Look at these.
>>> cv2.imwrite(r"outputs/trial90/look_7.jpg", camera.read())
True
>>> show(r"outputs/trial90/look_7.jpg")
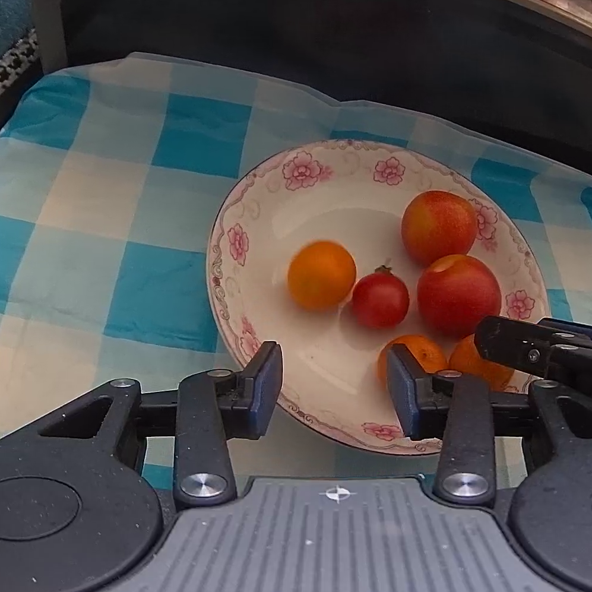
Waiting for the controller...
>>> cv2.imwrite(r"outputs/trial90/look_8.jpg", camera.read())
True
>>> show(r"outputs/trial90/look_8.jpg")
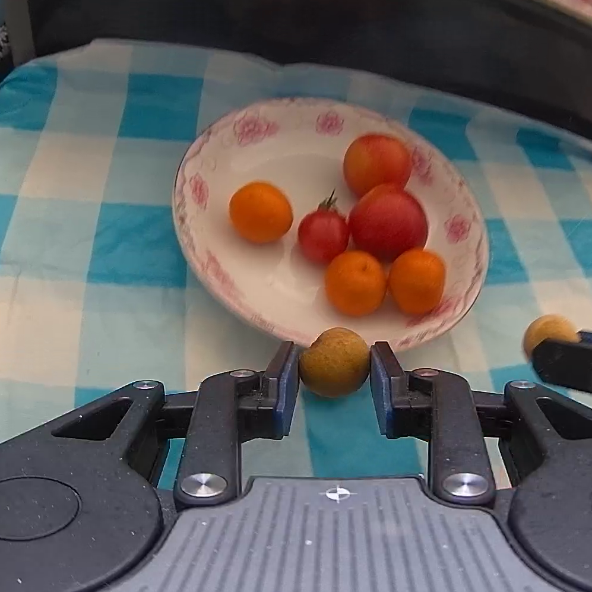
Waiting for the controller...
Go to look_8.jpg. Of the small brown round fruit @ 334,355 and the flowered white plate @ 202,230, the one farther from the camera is the flowered white plate.
